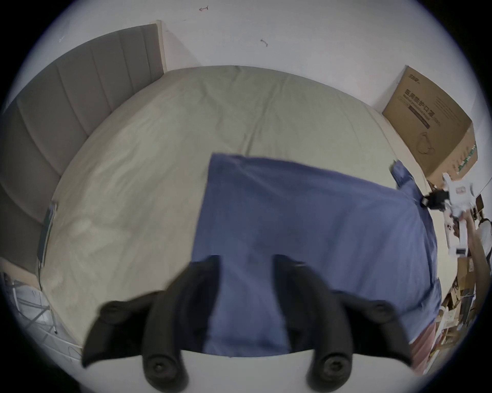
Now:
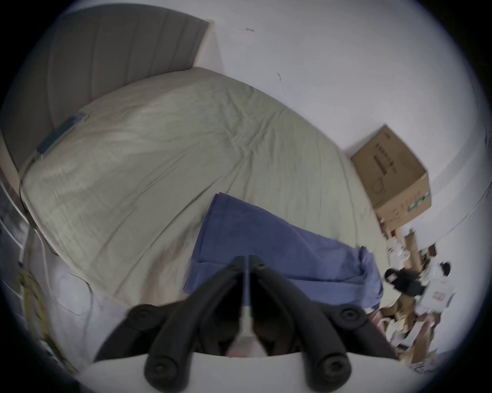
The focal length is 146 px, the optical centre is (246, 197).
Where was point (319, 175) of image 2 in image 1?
[362, 165]
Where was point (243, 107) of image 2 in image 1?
[225, 96]
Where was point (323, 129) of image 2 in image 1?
[341, 87]
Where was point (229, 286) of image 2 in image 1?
on the gripper
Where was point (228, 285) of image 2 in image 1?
on the gripper
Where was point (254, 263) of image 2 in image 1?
on the gripper
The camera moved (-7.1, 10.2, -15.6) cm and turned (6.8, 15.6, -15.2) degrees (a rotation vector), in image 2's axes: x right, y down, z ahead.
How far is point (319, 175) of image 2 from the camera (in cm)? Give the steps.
In image 1: (362, 165)
Lens distortion: too large to triangulate
Depth ≈ 48.0 cm
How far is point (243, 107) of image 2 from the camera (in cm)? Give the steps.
In image 1: (225, 96)
Lens distortion: too large to triangulate
Depth ≈ 51.2 cm
